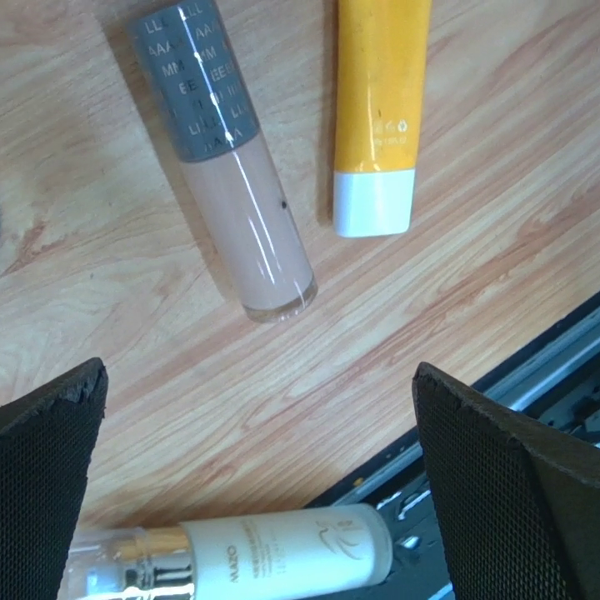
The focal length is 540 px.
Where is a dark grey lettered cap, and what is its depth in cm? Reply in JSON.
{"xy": [177, 36], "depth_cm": 15.9}
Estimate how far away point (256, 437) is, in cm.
27.0
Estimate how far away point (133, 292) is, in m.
0.216
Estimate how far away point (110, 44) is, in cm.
17.9
